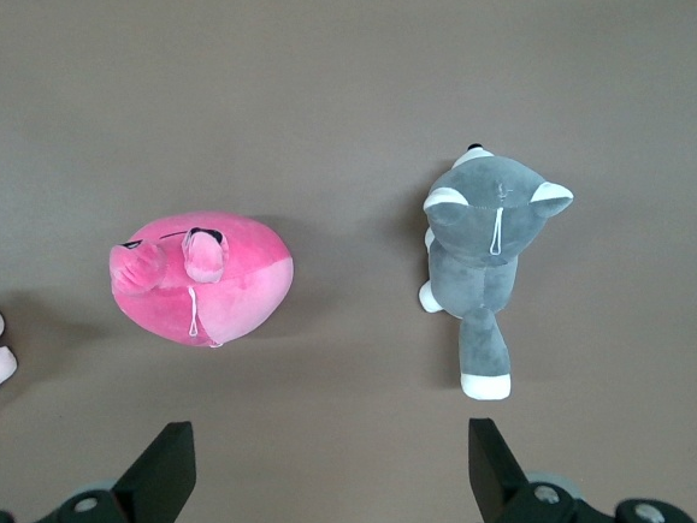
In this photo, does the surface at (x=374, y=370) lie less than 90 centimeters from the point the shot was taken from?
Yes
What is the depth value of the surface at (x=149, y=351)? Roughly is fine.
Roughly 60 centimeters
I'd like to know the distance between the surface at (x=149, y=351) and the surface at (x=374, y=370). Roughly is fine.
Roughly 29 centimeters
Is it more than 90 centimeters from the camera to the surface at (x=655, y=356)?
No
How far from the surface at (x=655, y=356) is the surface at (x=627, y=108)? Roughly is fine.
Roughly 32 centimeters
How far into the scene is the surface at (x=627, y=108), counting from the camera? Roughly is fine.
Roughly 58 centimeters
